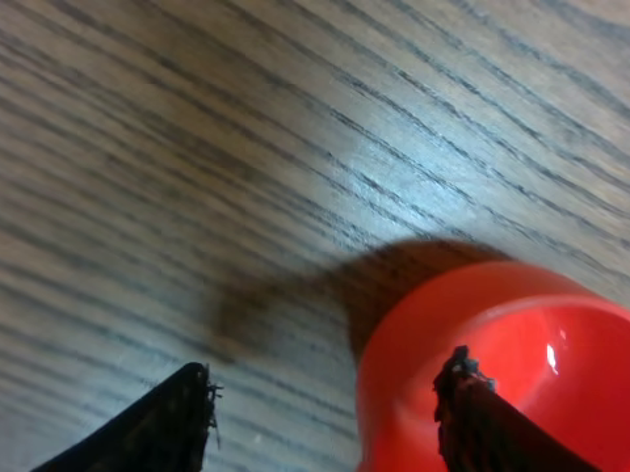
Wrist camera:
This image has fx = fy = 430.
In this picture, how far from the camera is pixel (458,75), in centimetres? Roughly 9.8 centimetres from the viewpoint.
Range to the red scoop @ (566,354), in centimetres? That's 10.4 centimetres.
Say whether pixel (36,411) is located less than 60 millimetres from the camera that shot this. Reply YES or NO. NO
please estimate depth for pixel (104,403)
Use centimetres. 11.1 centimetres from the camera.
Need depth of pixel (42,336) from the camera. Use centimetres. I'd estimate 10.6 centimetres.
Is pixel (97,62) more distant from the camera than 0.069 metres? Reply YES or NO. YES
